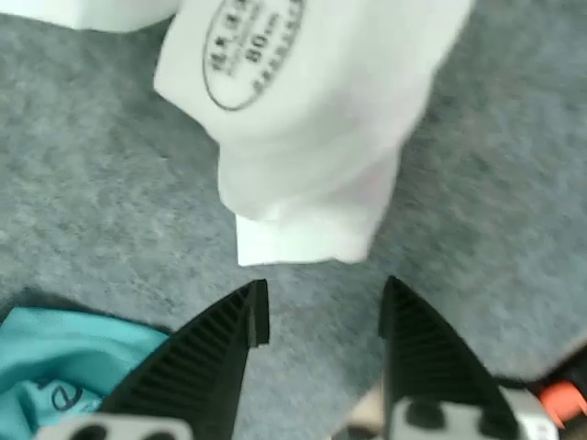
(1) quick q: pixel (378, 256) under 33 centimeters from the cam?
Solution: Yes.
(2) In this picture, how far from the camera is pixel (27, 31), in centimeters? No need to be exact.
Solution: 14 centimeters.
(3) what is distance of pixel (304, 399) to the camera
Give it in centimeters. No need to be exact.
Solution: 20 centimeters.
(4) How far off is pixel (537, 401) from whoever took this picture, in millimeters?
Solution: 197 millimeters.
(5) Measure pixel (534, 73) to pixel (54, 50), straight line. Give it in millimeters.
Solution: 164 millimeters.
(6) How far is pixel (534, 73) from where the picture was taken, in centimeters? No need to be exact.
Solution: 14 centimeters.
